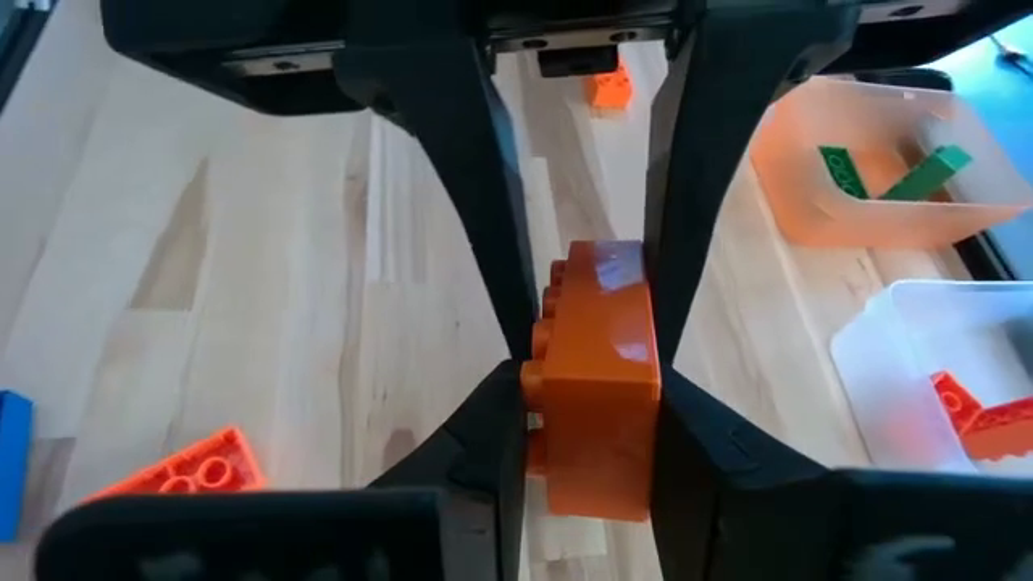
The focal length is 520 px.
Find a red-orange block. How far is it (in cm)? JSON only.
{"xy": [589, 378], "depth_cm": 8.4}
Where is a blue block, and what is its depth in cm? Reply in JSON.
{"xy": [16, 405], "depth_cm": 24.2}
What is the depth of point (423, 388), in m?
0.301
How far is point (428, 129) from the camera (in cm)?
10.6
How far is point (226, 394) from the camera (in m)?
0.276
